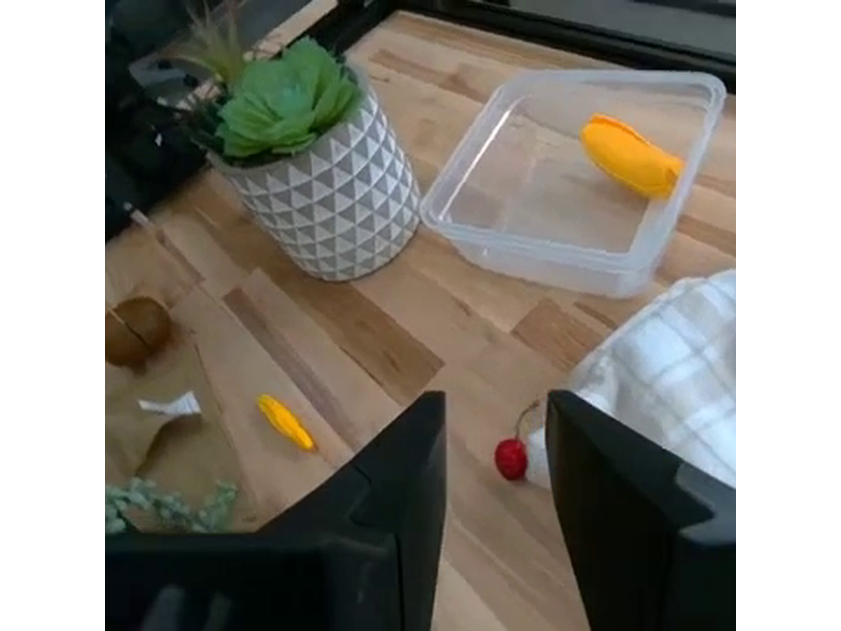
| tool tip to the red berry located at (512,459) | 8.9 inches |
